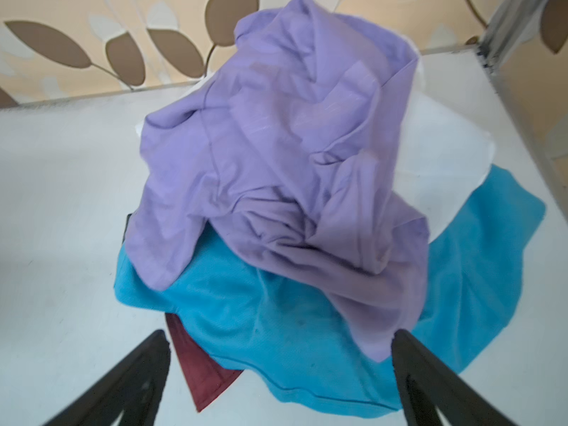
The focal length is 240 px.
Input: Because of the white garment at (448, 147), which side of the frame is the risky lane, left or right?
Output: right
Input: After spinning the image a half circle, would the white garment at (448, 147) lie right or left of centre?
Output: left
Input: Want the turquoise cloth at (466, 258) closer to the image centre? Push it from which side, right or left?
Output: right
